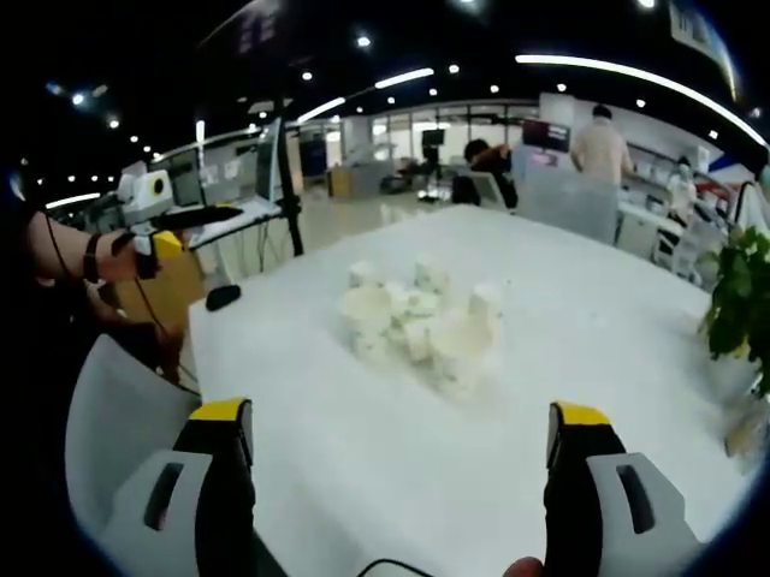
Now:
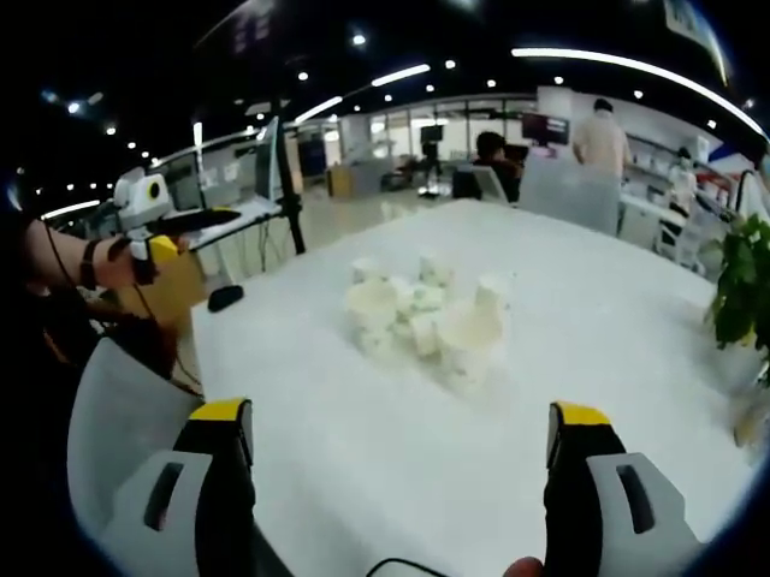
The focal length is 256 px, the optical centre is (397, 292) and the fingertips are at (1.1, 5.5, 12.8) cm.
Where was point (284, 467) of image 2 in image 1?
[283, 467]
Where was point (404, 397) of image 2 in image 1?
[397, 401]
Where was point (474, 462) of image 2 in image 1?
[464, 466]
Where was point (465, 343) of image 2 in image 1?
[456, 350]
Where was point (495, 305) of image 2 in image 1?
[486, 314]
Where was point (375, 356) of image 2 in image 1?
[370, 360]
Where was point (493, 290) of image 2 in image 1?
[485, 298]
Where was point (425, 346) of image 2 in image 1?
[418, 352]
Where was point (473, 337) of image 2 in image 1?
[465, 345]
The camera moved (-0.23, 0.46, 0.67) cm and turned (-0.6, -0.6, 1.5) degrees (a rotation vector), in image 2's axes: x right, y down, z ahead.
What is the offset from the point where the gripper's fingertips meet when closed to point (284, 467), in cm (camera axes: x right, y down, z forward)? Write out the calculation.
Same point in image 1: (283, 467)
Lens distortion: too large to triangulate
Depth ≈ 20.2 cm
Right of the camera ≈ -11.9 cm
Down from the camera ≈ 18.4 cm
Offset = (right, down, depth) − fingertips = (-11.9, 18.4, 20.2) − (1.1, 5.5, 12.8) = (-13.0, 12.9, 7.4) cm
Between the fingers? no
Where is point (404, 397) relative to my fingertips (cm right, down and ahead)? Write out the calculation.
Same point in image 1: (397, 401)
Lens distortion: small
With the camera's turn undone = (397, 401) rotated by (0.6, 0.6, -1.5) degrees = (402, 398)
Shift in x = 402 − 404 = -2 px, too small to triangulate
Depth ≈ 28.3 cm
Right of the camera ≈ 0.8 cm
Down from the camera ≈ 12.4 cm
Offset = (right, down, depth) − fingertips = (0.8, 12.4, 28.3) − (1.1, 5.5, 12.8) = (-0.3, 6.9, 15.5) cm
Between the fingers? no
